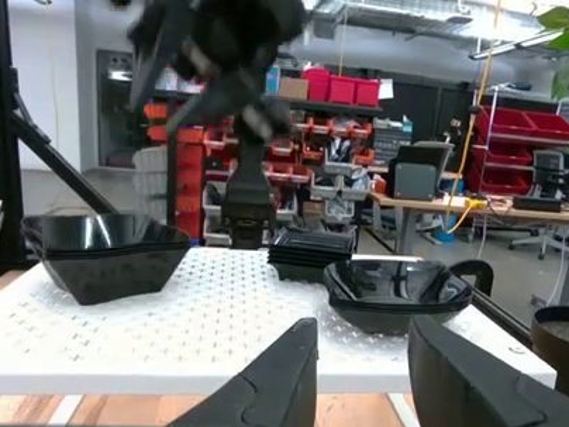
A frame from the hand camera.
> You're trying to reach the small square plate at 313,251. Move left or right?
Left
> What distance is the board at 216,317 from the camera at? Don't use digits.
Twenty-seven centimetres
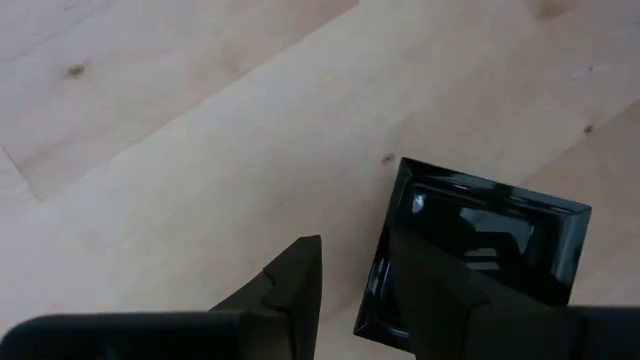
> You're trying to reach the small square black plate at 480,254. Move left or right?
Right
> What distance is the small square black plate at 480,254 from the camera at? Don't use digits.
Eleven centimetres
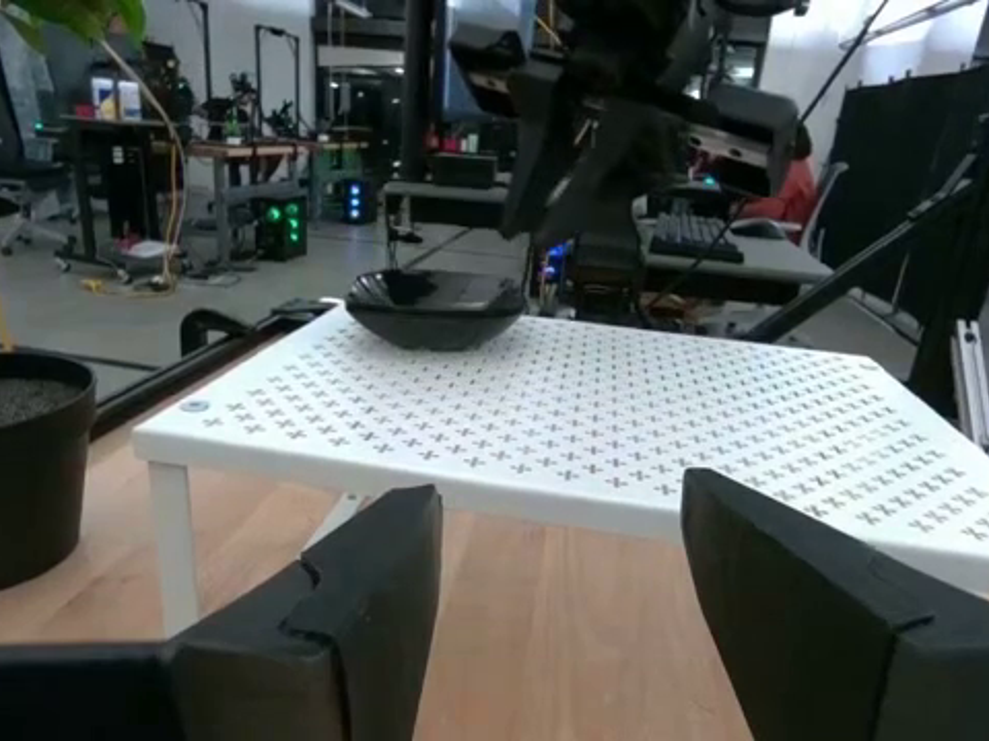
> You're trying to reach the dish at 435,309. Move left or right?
Left
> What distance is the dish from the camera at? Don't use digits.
Thirty-three centimetres
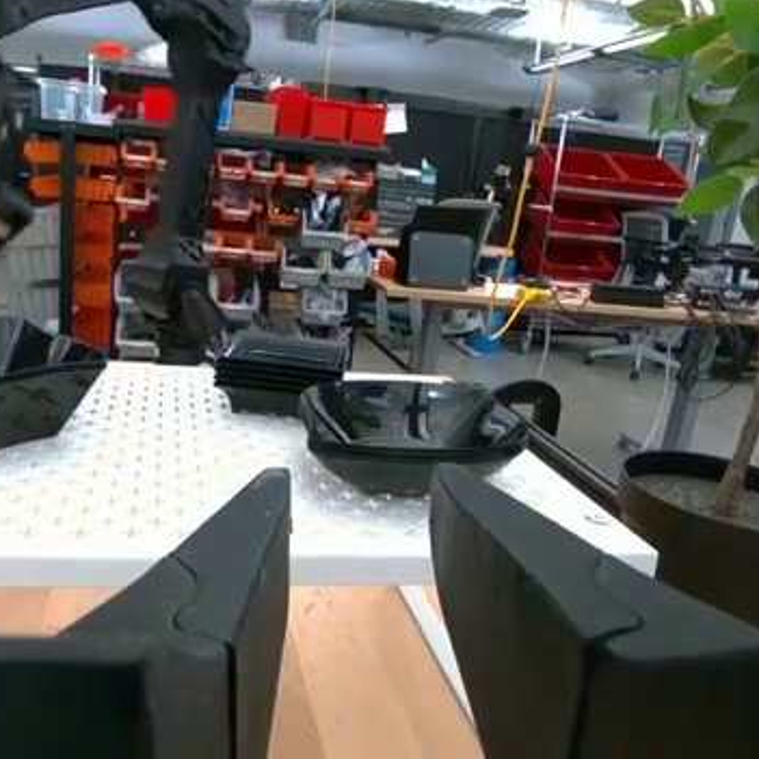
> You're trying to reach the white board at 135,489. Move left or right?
Left
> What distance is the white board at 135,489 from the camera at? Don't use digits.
Twenty-five centimetres
